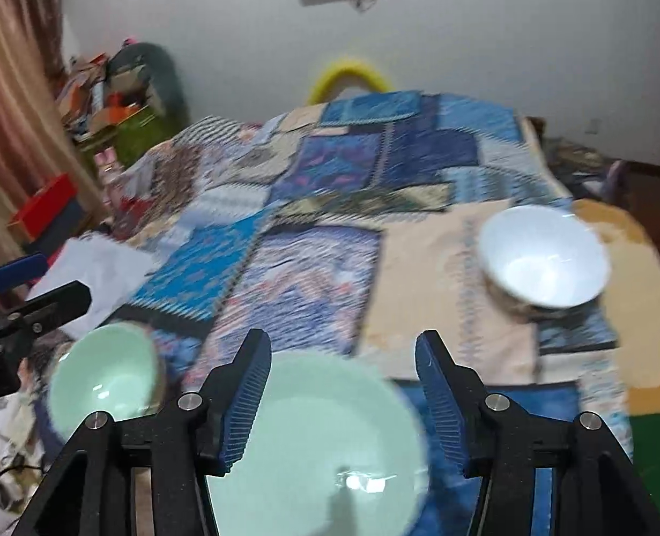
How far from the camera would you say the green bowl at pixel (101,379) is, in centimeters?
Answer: 29.8 cm, roughly.
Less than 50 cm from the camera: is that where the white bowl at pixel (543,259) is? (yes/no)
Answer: yes
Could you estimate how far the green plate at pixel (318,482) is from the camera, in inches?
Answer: Somewhere near 8.2 in.
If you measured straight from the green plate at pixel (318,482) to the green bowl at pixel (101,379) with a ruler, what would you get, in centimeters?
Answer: Somewhere around 26.9 cm.
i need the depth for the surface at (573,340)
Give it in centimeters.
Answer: That's 23.8 cm.
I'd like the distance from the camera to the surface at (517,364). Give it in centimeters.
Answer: Somewhere near 24.3 cm.
